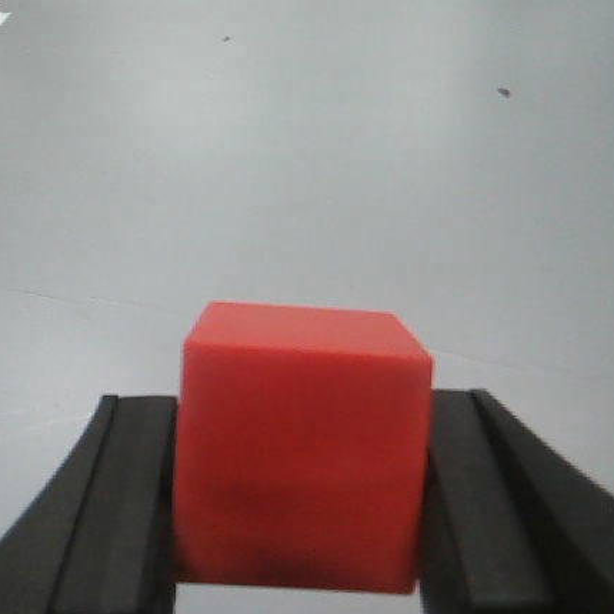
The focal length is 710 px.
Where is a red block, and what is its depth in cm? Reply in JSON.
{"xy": [303, 403], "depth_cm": 9.2}
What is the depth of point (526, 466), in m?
0.086
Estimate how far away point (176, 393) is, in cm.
123.4
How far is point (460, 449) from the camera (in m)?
0.096
